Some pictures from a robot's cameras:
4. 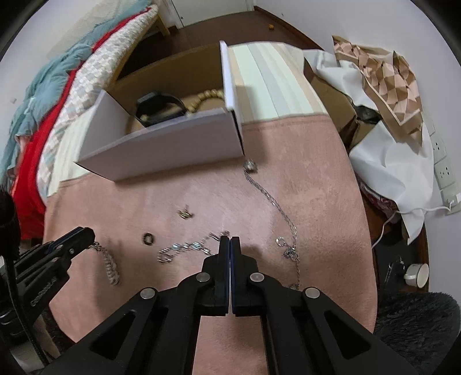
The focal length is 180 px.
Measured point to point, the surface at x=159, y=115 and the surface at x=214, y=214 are 16.5cm apart.
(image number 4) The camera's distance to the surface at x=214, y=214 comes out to 16.6cm.
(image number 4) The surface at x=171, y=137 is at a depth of 13.4cm.
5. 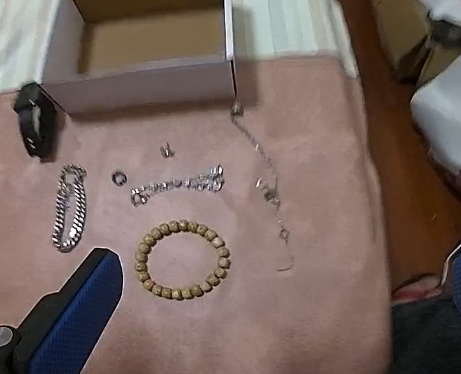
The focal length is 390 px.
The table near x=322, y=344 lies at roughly 31.2cm from the camera.
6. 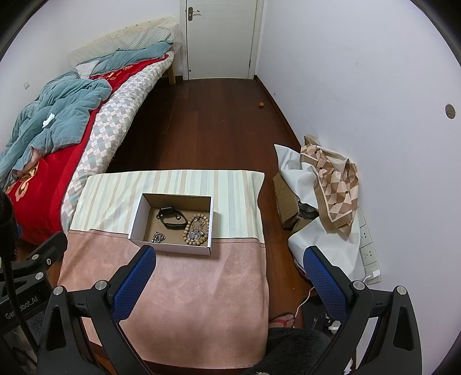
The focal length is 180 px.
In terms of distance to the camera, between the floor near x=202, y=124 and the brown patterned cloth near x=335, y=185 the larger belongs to the floor.
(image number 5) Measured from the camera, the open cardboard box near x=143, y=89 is 35.0cm away.
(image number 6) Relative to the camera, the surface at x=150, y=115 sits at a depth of 145.8cm.
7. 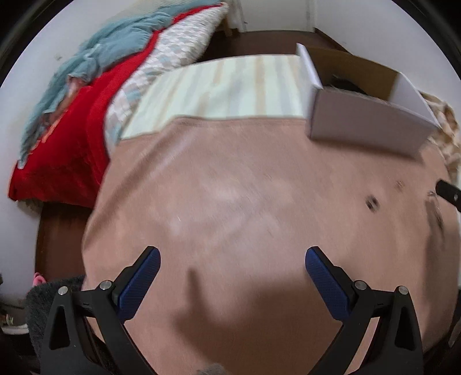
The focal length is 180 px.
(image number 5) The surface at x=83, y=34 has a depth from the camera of 40.7cm.
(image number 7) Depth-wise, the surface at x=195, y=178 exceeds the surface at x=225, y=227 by 2.6cm.
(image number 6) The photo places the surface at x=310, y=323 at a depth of 62.8cm.
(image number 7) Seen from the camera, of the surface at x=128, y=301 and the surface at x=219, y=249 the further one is the surface at x=219, y=249.
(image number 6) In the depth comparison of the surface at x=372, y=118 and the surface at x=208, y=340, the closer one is the surface at x=208, y=340.
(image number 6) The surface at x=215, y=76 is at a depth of 195.8cm.
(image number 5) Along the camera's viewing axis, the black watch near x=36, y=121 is 34.7cm out.
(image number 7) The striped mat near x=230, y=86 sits 23.4cm from the camera.
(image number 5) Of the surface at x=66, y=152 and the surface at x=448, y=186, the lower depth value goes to the surface at x=66, y=152.
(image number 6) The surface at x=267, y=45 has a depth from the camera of 138.3cm.
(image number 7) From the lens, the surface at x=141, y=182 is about 19.8cm away.
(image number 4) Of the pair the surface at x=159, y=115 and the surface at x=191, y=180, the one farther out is the surface at x=159, y=115.
